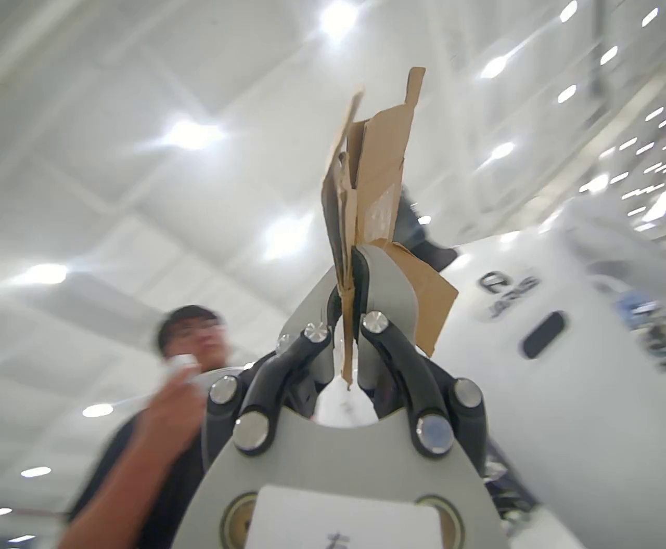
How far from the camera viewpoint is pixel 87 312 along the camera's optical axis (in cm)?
617.0

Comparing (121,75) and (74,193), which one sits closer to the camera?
(121,75)

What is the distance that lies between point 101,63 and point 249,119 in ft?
9.940

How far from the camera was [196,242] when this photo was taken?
6.644 metres

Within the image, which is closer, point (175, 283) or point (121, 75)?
point (121, 75)

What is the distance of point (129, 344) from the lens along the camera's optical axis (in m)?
7.034

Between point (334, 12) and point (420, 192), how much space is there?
4.537 m

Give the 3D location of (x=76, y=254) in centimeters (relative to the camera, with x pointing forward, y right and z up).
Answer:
(557.3, -653.8, 18.0)

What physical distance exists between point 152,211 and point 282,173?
3.435 m

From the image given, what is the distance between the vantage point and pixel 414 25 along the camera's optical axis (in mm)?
4896

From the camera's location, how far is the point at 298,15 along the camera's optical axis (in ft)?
15.016

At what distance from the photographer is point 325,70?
5.221 metres

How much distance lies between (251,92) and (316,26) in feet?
5.978

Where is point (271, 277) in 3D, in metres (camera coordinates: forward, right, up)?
(7.646, -2.117, -0.468)

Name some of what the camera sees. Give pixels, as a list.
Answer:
- carton [372, 172]

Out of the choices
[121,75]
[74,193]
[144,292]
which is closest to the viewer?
[121,75]

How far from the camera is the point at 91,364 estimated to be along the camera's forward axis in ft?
21.074

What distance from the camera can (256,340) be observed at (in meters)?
8.139
